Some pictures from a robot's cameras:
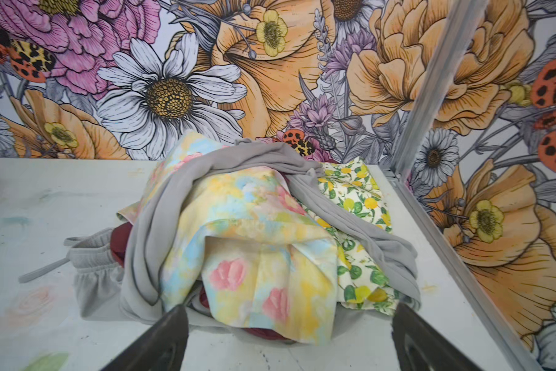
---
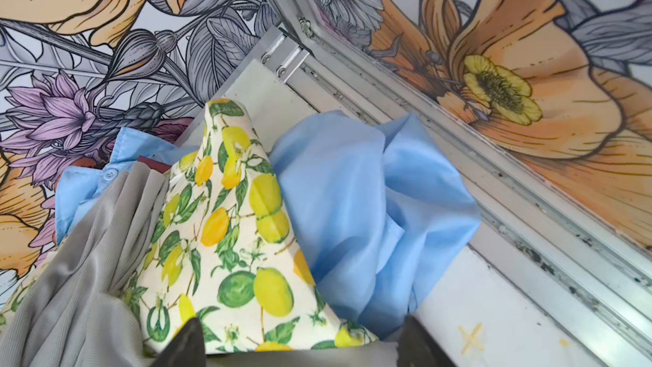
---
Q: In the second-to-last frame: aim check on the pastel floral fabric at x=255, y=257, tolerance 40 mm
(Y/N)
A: N
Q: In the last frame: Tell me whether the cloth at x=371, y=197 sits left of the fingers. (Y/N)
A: N
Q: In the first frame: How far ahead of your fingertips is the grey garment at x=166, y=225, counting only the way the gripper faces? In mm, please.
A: Looks like 107 mm.
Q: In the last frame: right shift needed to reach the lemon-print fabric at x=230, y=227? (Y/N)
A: N
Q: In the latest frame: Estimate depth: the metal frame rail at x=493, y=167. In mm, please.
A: That's 285 mm.
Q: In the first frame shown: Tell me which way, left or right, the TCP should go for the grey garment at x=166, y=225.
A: It's left for the grey garment at x=166, y=225.
